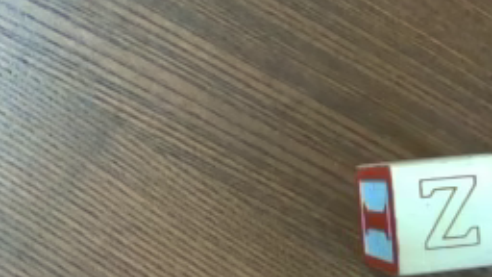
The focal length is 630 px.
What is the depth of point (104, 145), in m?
0.186
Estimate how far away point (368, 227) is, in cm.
18.2
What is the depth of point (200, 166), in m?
0.188
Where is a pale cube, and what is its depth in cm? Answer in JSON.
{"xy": [431, 199], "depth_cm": 16.3}
